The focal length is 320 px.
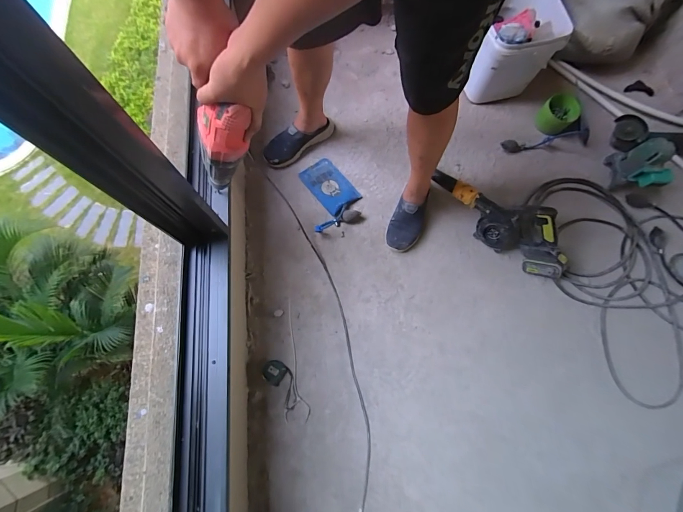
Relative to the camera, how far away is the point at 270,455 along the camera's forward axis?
89.9cm

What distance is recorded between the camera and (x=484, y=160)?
1162mm

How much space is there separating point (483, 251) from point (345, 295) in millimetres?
484

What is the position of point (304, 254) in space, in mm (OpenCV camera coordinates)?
(-123, -6, 1065)

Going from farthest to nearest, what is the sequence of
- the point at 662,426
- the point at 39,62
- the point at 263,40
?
1. the point at 662,426
2. the point at 263,40
3. the point at 39,62

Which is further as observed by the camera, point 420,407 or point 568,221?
point 568,221

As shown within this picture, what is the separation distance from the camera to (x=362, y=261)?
1.06 m

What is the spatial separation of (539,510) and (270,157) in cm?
127.9

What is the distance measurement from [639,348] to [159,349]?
51.92 inches

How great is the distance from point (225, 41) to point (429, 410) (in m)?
0.98

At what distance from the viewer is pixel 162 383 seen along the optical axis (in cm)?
74.8

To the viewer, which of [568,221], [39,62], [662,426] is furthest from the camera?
[568,221]

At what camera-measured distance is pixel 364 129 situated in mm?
1202

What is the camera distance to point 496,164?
3.786ft

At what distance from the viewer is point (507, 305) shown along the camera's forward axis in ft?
3.36

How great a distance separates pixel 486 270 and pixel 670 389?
572mm

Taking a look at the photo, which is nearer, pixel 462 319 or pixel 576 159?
pixel 462 319

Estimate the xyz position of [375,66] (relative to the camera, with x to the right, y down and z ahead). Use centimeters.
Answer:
(13.5, -75.7, 128.6)

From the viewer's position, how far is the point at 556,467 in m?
0.86

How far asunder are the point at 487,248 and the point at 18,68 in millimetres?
1114

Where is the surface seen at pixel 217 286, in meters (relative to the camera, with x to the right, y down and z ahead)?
(-0.297, 0.073, 0.772)

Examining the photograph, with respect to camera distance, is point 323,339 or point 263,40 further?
point 323,339

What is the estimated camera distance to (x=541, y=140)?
116.9 centimetres
